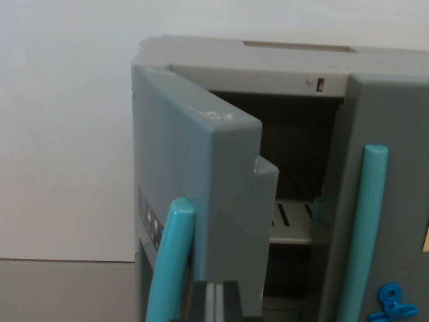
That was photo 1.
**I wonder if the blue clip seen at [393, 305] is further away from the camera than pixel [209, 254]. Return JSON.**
{"estimate": true}

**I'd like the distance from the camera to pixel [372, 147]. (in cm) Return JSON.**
{"estimate_cm": 26.7}

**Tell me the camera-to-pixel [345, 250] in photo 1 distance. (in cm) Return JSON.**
{"estimate_cm": 30.4}

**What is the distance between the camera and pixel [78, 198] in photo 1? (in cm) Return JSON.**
{"estimate_cm": 57.4}

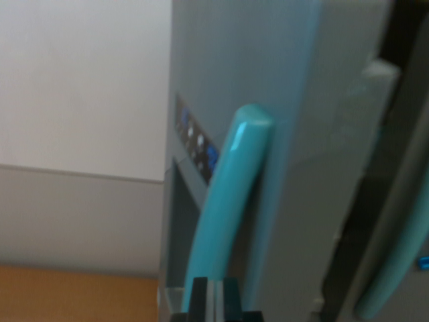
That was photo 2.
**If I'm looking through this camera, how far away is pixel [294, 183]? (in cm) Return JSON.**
{"estimate_cm": 17.3}

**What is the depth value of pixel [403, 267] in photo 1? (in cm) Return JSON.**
{"estimate_cm": 30.3}

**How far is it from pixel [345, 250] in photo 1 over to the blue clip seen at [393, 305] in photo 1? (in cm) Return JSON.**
{"estimate_cm": 5.5}

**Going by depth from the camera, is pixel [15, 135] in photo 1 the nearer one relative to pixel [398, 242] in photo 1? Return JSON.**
{"estimate": false}

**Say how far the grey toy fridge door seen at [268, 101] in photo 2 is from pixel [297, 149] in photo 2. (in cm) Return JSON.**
{"estimate_cm": 2.6}

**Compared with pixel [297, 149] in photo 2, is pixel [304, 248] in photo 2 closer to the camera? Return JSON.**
{"estimate": false}

